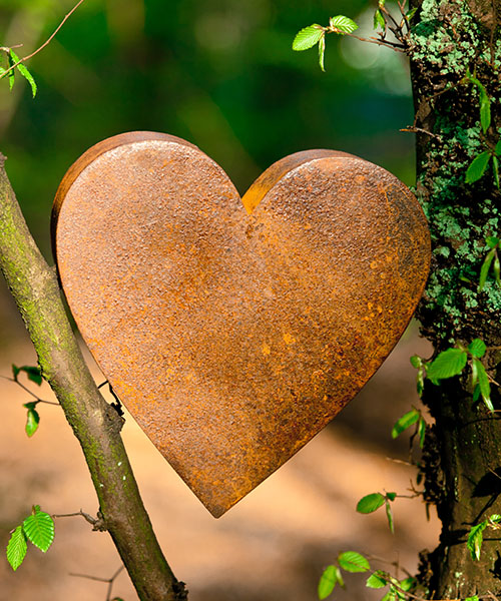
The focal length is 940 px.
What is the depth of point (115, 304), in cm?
59.7
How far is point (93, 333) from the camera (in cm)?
59.8
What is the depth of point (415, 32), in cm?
63.8
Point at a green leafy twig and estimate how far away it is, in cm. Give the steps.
Location: (456, 368)
Opposite edges: (411, 359), (496, 383)
Size in pixels = √((496 - 411)² + (383 - 359)²) = 88 px
Real size ≈ 5.3 cm
Depth = focal length × real size / size in pixels = 940 × 5.3 / 88 = 56.6 cm
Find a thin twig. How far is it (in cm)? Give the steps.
Location: (102, 580)
Opposite edges: (70, 575), (113, 581)
Size in pixels = √((113 - 70)² + (581 - 575)²) = 43 px
Real size ≈ 3.2 cm
Depth = focal length × real size / size in pixels = 940 × 3.2 / 43 = 70.0 cm
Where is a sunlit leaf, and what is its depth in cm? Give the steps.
Location: (39, 529)
Opposite edges: (34, 506), (44, 552)
Size in pixels = √((44 - 34)² + (552 - 506)²) = 47 px
Real size ≈ 3.1 cm
Depth = focal length × real size / size in pixels = 940 × 3.1 / 47 = 62.0 cm
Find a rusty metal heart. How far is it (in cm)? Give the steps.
Location: (235, 294)
Opposite edges: (58, 252), (401, 334)
Size in pixels = √((401 - 58)² + (334 - 252)²) = 353 px
Real size ≈ 22.9 cm
Depth = focal length × real size / size in pixels = 940 × 22.9 / 353 = 61.0 cm
